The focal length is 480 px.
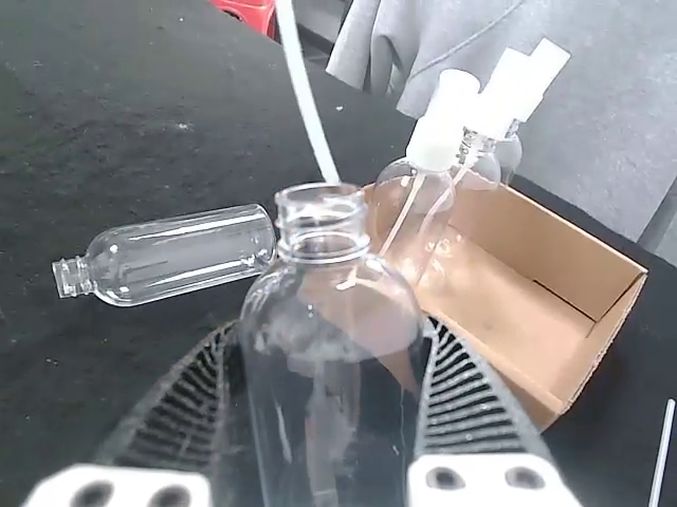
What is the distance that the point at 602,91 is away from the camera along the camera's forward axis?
0.55 m

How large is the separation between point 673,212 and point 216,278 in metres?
0.54

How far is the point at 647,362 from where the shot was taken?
292 mm

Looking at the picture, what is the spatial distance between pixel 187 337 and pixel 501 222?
0.714 feet

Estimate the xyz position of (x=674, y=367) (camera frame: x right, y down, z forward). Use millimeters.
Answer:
(209, 72, 293)

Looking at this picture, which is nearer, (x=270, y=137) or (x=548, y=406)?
(x=548, y=406)

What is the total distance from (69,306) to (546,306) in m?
0.28

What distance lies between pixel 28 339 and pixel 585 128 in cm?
59.6

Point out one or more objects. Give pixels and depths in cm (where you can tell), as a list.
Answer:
- clear open-mouthed bottle [324,337]
- cardboard box [551,284]: 32.1 cm

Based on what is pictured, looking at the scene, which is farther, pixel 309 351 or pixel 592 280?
pixel 592 280

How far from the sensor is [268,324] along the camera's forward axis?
10.7cm

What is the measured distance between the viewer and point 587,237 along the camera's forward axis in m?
0.30

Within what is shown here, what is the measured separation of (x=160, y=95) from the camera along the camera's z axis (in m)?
0.42

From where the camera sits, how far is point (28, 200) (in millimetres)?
296

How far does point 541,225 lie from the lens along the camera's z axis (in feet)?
1.03

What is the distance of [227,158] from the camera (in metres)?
0.37

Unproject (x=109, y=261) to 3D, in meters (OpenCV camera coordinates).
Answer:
(-0.113, 0.006, 0.244)

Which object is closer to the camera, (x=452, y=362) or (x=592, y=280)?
(x=452, y=362)
